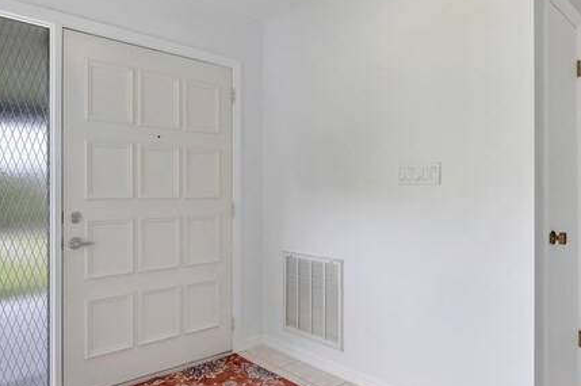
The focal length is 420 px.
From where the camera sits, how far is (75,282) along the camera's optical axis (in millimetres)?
2504

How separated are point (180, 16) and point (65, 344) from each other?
7.13 feet

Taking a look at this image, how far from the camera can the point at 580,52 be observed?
2.36 m

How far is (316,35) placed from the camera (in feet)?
9.77

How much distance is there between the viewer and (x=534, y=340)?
6.11 feet

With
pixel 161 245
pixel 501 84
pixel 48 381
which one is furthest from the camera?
pixel 161 245

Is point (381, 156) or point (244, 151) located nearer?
point (381, 156)

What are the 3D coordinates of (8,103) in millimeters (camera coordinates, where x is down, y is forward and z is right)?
(-467, 2323, -1473)

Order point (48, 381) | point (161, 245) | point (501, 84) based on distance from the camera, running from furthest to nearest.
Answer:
point (161, 245)
point (48, 381)
point (501, 84)

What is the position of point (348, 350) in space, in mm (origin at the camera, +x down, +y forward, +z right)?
(1018, 2707, 381)

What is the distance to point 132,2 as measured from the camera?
273 cm

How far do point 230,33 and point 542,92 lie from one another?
217 centimetres

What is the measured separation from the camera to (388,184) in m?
2.50

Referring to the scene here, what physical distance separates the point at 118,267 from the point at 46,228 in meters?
0.46

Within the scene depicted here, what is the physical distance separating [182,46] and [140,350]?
201 cm

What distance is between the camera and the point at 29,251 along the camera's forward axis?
93.5 inches

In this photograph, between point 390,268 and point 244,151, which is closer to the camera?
point 390,268

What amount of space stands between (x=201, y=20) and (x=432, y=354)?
2.63 meters

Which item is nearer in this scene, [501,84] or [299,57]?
[501,84]

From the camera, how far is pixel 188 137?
2.98m

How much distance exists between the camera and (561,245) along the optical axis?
214 cm

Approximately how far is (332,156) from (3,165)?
6.11 feet

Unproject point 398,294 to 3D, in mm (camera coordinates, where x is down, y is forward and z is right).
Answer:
(594, 2434, 635)
